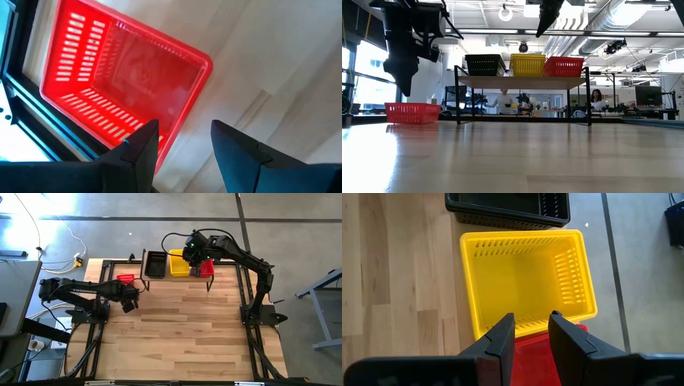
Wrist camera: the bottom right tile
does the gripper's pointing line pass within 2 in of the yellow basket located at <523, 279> yes
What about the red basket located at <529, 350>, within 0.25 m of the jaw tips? yes
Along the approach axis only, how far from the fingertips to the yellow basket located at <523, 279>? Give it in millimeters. 165
